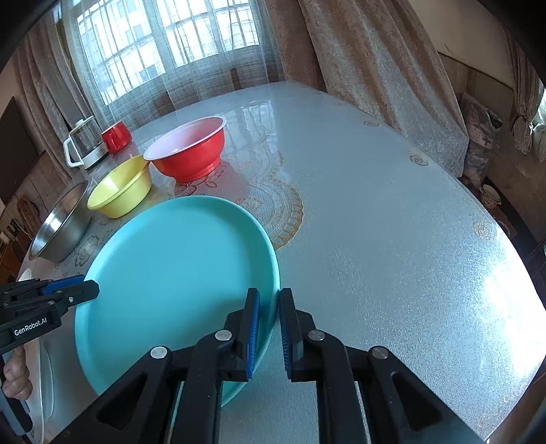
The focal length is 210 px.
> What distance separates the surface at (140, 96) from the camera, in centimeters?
Looks like 74.6 cm.
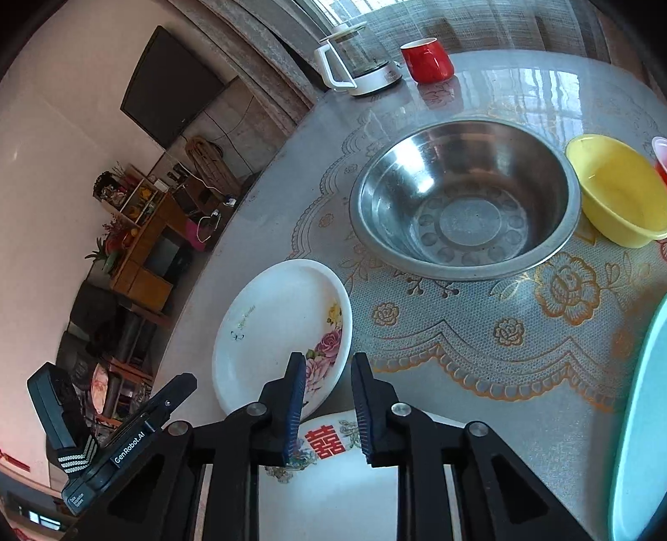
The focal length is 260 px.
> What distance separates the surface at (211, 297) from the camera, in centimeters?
Looks like 35.3 cm.
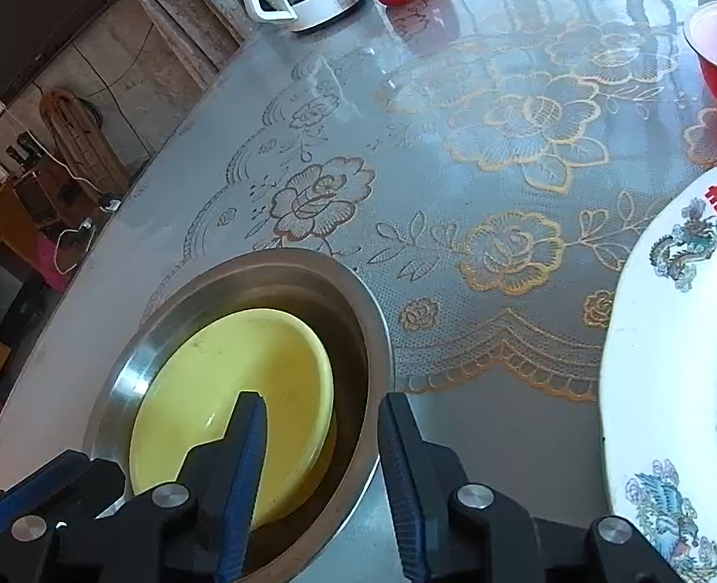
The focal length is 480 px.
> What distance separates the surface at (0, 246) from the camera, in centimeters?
Looks like 226.5 cm.
